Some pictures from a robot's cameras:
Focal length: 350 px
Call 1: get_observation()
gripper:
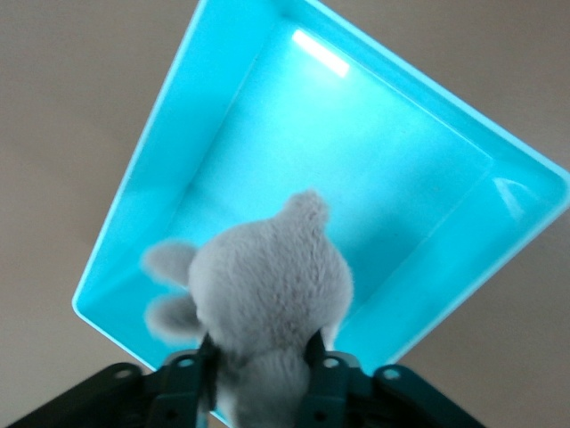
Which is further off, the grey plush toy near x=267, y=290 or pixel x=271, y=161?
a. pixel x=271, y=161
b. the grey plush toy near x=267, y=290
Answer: a. pixel x=271, y=161
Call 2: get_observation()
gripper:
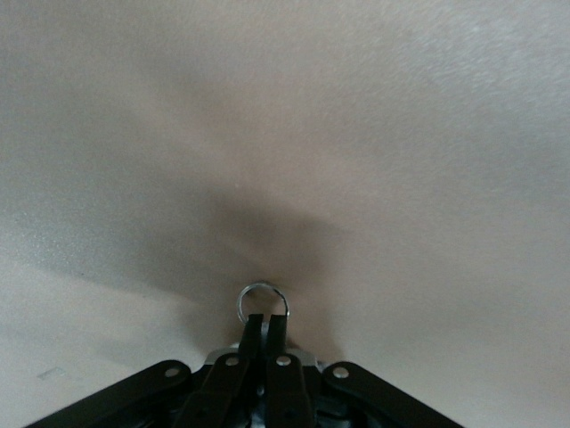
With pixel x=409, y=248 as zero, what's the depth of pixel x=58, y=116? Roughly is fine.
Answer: -3 centimetres
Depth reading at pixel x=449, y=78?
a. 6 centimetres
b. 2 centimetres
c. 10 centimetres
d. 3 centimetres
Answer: c. 10 centimetres
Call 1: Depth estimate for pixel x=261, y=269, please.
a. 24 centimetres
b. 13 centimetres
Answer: b. 13 centimetres
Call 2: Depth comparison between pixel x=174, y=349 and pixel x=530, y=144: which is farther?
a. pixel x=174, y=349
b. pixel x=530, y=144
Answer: a. pixel x=174, y=349
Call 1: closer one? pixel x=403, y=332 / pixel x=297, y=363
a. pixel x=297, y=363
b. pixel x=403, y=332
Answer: a. pixel x=297, y=363
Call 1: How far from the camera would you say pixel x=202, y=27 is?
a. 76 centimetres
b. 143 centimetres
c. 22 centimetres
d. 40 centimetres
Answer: c. 22 centimetres
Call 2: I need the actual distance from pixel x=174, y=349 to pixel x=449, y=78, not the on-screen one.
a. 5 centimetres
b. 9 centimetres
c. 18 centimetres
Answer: c. 18 centimetres
